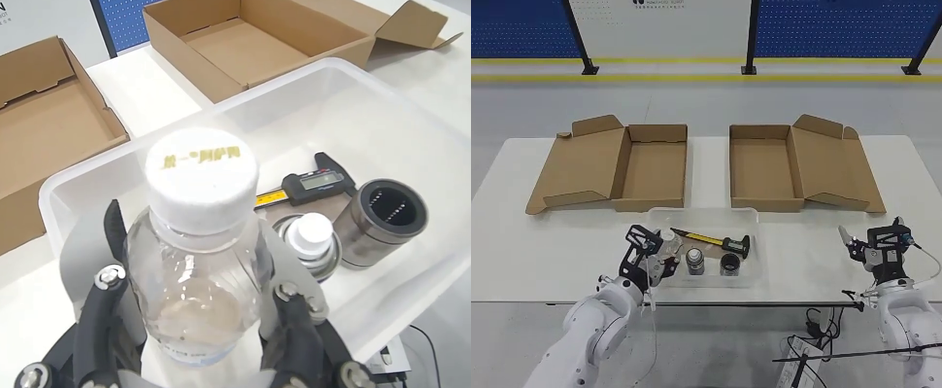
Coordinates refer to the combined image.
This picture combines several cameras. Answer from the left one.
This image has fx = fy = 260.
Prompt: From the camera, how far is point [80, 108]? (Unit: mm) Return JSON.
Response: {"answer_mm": 391}

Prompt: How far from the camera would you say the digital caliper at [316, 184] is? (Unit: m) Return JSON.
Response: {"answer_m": 0.280}

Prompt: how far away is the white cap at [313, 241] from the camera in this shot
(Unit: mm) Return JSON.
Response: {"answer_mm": 130}

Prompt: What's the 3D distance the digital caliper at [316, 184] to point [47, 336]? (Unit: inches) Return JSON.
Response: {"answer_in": 11.7}

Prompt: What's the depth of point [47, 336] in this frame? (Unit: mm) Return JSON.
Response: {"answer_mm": 193}

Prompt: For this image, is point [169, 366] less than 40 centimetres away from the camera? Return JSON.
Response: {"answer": true}

